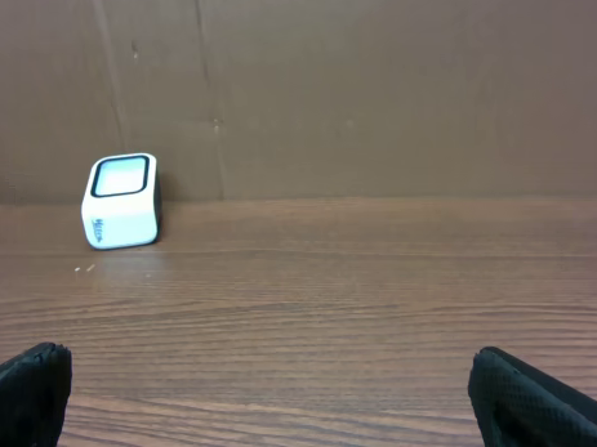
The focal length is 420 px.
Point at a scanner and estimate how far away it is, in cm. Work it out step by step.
Location: (123, 199)
Edge pixels: (82, 204), (159, 198)
Span in pixels = √((159 - 82)² + (204 - 198)²) = 77 px
Physical span ≈ 9.3 cm
Distance from the camera = focal length · physical span / span in pixels = 420 · 9.3 / 77 = 50.7 cm
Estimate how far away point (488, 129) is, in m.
0.557
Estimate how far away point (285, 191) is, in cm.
63.6
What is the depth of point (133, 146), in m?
0.640
